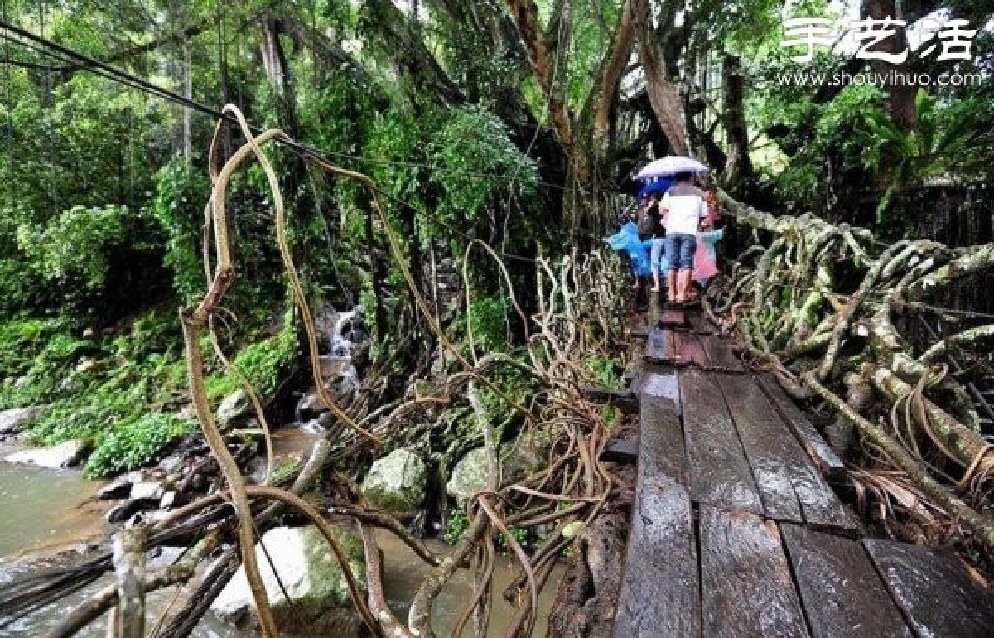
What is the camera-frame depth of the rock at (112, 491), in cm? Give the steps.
Opposite edges: (97, 493), (131, 487)
Real size across the view ≈ 37.0 cm
Apparent size = √((131 - 97)² + (493 - 487)²) = 35 px
Focal length ≈ 540 px
Distance from the camera = focal length · real size / apparent size = 540 · 37.0 / 35 = 570.9 cm
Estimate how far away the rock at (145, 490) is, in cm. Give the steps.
Opposite edges: (130, 489), (165, 490)
Real size across the view ≈ 35.9 cm
Apparent size = √((165 - 130)² + (490 - 489)²) = 35 px
Distance from the camera = focal length · real size / apparent size = 540 · 35.9 / 35 = 553.9 cm
